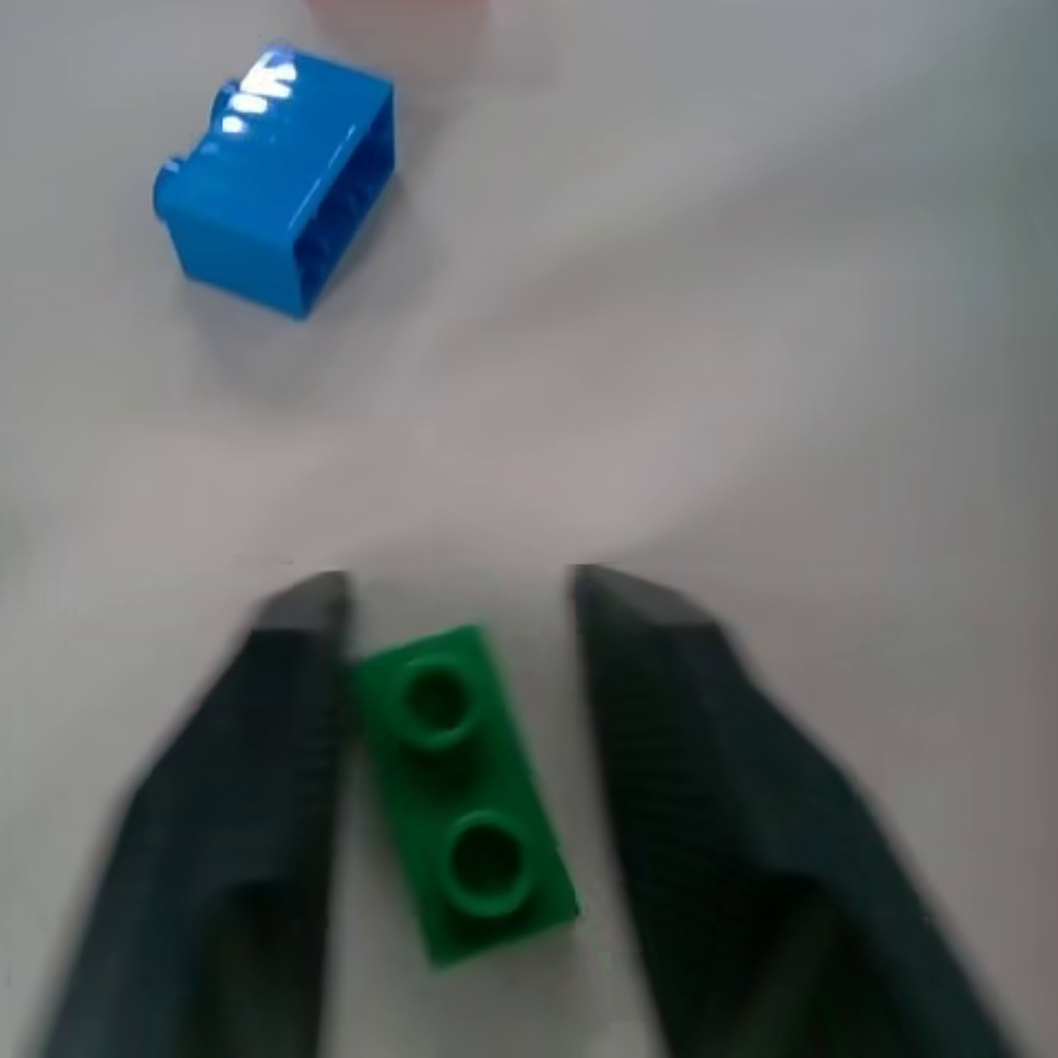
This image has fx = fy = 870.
> So how long's the small green two-stud brick located at [466, 794]? Reply in plain English.
I make the small green two-stud brick located at [466, 794] about 3.3 cm.
> Quick check: width of the small green two-stud brick located at [466, 794]? Reply in plain English.
roughly 1.6 cm
